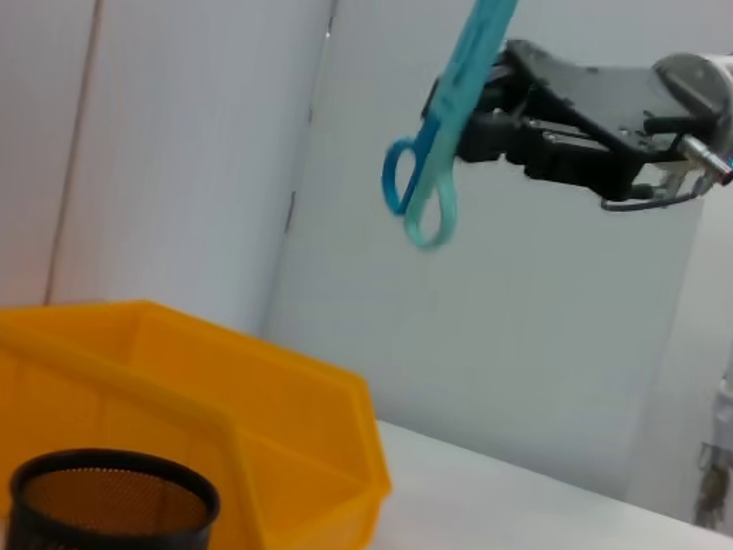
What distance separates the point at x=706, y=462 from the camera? In this image, the depth of the point at x=706, y=462 is roughly 231.1 cm.
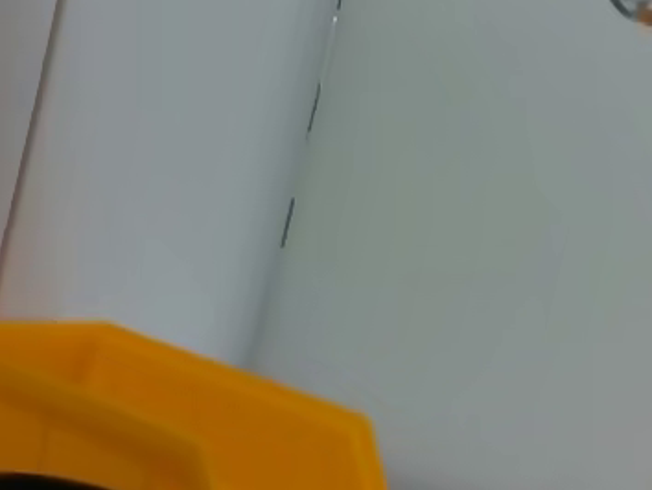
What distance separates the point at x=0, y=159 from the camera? In this image, the depth of the point at x=0, y=159 is roughly 56.1 cm.
